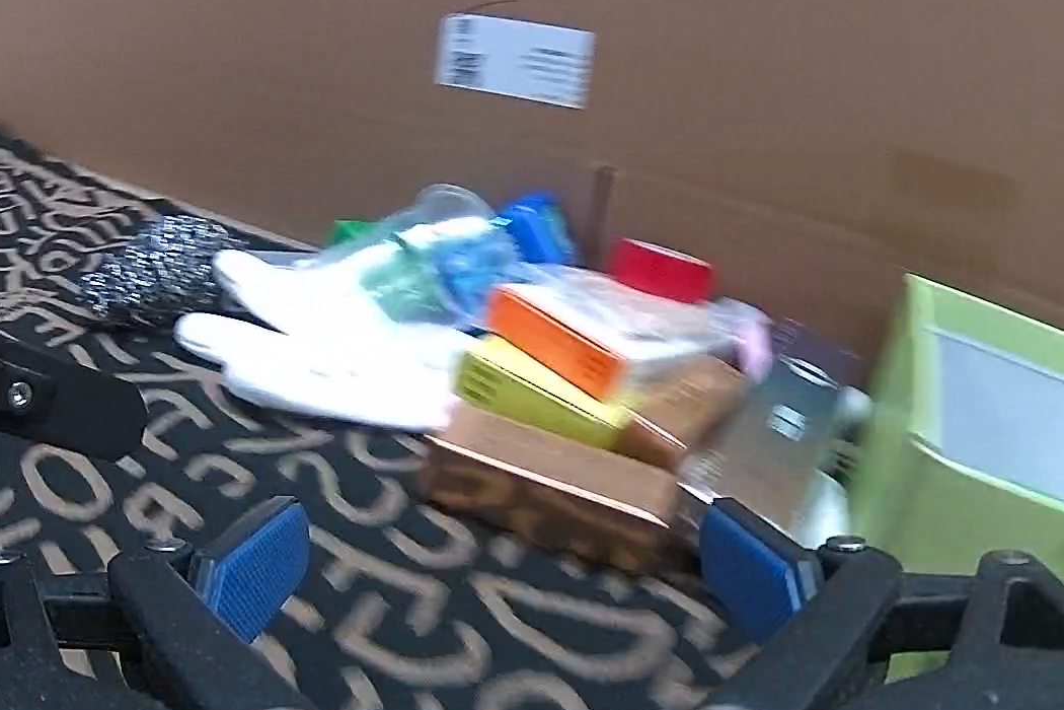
> Along the horizontal axis of the image, is the patterned cloth at [420, 611] left or right of the green box at [982, 381]?
left
> in the picture, is the green box at [982, 381] down or up relative to the patterned cloth at [420, 611]?
up
> Which horizontal direction does the brown box at [565, 496] take toward the green box at [982, 381] in this image, right or left?
right
> Compared to the brown box at [565, 496], is the green box at [982, 381] down or up on screen?
up
